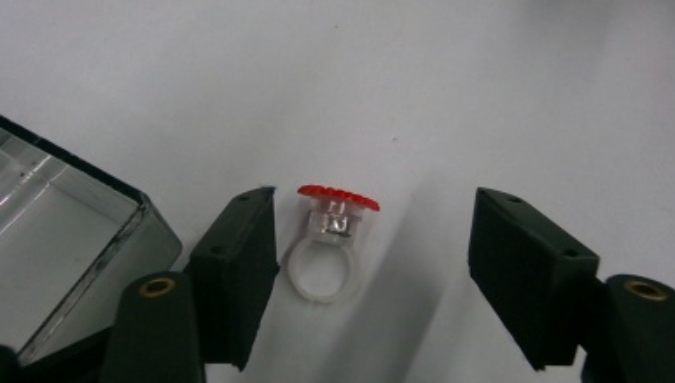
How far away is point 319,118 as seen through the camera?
13.7 centimetres

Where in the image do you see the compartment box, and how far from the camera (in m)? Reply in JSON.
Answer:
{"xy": [48, 243], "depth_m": 0.106}

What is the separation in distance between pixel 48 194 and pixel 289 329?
8.0 centimetres

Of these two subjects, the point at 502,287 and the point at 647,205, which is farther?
the point at 647,205

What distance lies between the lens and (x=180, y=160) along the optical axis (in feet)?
0.406

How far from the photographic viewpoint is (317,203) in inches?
4.36

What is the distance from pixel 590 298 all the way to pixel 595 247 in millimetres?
81

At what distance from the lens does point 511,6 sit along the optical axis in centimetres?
17.4

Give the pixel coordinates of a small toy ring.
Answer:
(327, 243)

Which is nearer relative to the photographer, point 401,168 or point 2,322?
point 2,322

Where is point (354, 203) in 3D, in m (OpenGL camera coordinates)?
(0.005, -0.003, -0.106)

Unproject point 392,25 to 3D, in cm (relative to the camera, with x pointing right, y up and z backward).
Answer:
(2.3, 7.0, -15.9)

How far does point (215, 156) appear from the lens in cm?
12.6

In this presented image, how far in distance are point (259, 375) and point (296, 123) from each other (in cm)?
8.1

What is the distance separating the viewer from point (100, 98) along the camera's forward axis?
0.128 meters

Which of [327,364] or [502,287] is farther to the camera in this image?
[327,364]

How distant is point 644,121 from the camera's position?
0.517ft

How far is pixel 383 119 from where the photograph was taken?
140 mm

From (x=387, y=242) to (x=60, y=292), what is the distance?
9.4 centimetres
